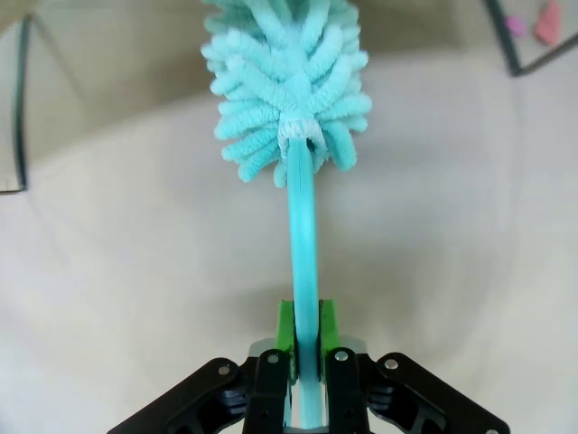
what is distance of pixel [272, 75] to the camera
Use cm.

11.9

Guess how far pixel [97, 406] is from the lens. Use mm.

251

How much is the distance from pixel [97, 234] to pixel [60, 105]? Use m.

0.114

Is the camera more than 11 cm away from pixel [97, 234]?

yep

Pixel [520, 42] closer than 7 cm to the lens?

nope

